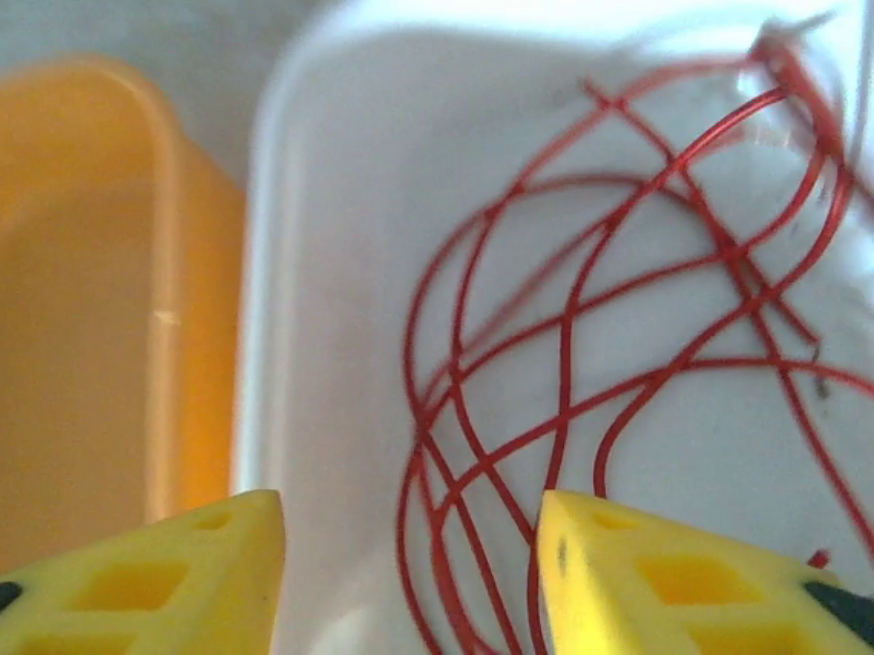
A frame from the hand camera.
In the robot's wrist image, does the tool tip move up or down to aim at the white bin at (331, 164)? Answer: I'd say up.
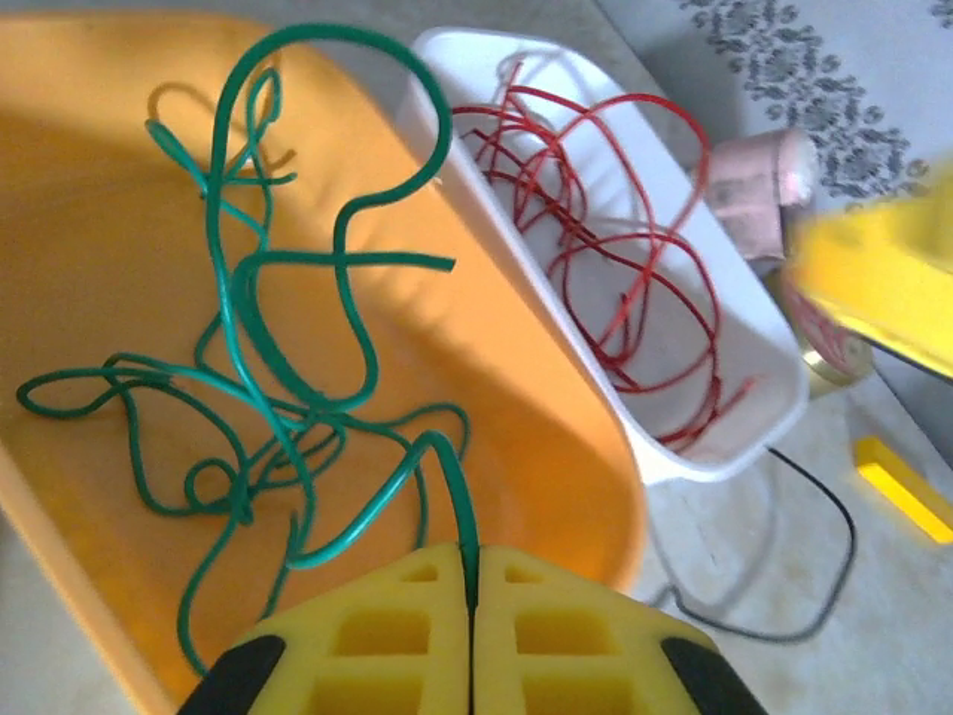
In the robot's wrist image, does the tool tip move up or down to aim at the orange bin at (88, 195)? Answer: I'd say up.
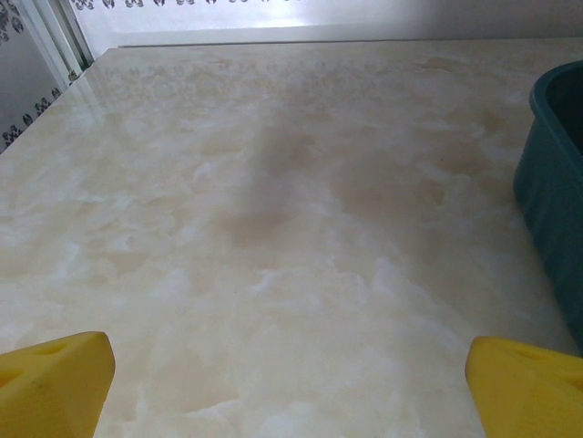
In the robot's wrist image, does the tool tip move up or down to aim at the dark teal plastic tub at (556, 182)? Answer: I'd say up.
